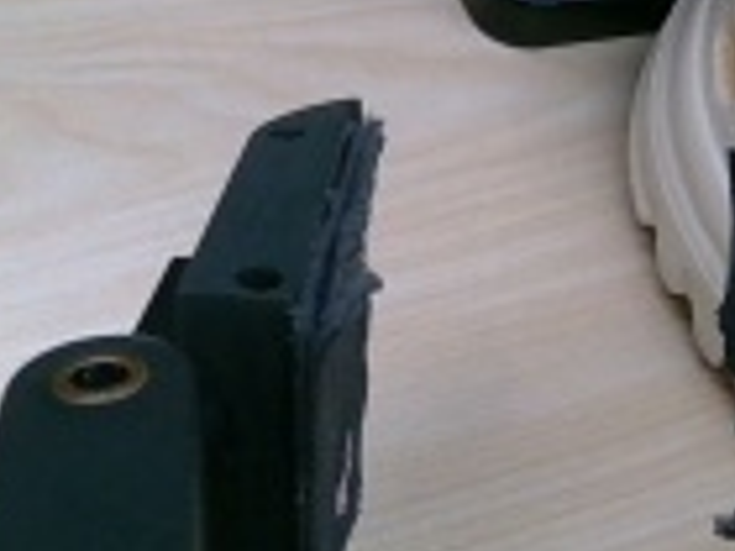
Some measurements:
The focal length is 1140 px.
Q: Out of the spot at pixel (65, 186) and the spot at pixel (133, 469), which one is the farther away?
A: the spot at pixel (65, 186)
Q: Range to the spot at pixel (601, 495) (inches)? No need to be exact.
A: 8 inches
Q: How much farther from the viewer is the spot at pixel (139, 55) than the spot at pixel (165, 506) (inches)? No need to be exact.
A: 7 inches
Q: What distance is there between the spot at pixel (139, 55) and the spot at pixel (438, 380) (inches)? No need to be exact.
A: 4 inches
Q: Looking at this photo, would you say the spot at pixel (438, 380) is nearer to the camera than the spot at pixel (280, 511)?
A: no
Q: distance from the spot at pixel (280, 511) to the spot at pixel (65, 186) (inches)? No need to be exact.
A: 6 inches
